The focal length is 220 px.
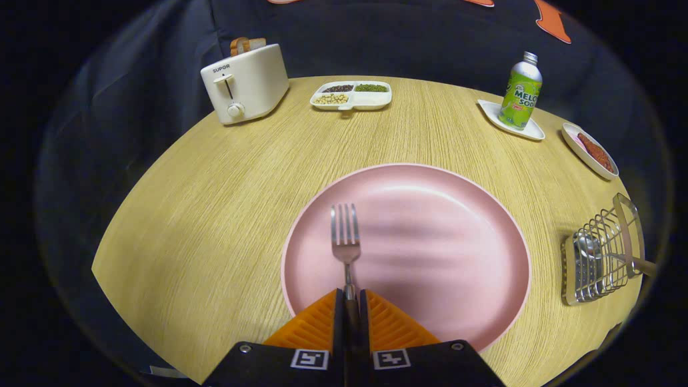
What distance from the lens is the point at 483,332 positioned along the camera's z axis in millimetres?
104

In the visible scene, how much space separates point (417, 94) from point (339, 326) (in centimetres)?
49.3

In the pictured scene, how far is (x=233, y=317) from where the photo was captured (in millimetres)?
142

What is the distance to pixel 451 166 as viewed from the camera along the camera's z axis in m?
0.249

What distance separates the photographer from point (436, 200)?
0.206 m

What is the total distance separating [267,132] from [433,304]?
0.365m

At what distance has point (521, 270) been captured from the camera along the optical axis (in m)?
0.125

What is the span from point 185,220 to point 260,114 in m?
0.261

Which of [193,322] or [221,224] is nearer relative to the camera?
[193,322]

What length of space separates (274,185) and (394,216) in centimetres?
14.6

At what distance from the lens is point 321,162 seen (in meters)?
0.274

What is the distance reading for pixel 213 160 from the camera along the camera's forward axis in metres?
0.314

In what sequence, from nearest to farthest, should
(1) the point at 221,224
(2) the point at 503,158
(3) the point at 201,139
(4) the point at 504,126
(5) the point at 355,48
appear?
(1) the point at 221,224 < (2) the point at 503,158 < (4) the point at 504,126 < (3) the point at 201,139 < (5) the point at 355,48

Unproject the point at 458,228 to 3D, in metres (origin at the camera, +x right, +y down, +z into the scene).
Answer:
(0.106, 0.037, 0.181)

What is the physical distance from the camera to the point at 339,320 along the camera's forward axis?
3.84 inches

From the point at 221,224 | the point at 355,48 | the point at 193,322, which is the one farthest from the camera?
the point at 355,48

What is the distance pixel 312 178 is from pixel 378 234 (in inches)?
4.49

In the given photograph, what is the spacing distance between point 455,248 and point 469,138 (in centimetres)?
21.9

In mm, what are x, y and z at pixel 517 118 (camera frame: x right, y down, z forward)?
(315, -167, 284)

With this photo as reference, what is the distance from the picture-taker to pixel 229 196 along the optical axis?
0.820ft

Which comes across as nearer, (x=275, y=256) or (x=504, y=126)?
(x=275, y=256)

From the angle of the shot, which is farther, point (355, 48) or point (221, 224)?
point (355, 48)

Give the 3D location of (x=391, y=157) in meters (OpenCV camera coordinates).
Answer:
(0.060, -0.053, 0.269)
